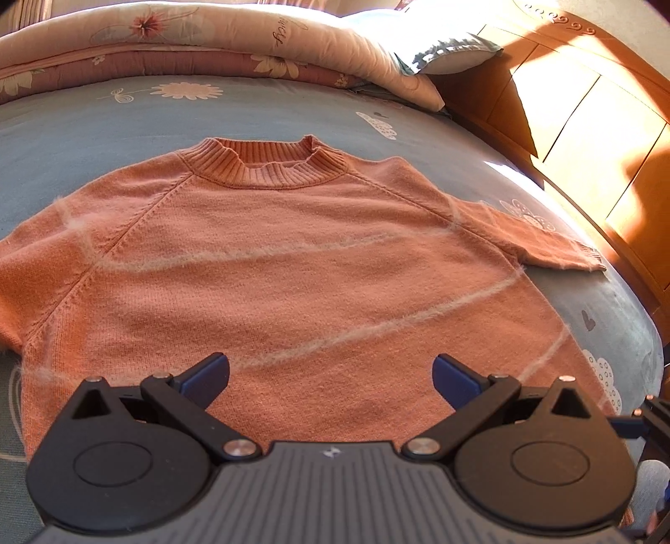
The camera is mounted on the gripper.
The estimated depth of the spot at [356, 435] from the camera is 15.8 cm.
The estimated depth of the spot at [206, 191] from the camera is 26.6 cm.
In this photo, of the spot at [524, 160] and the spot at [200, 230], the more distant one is the spot at [524, 160].
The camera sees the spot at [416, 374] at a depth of 19.8 cm.
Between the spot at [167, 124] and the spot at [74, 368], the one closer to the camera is the spot at [74, 368].
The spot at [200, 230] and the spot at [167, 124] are 25.1 cm apart.
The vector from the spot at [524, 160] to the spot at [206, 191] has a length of 90.6 cm.
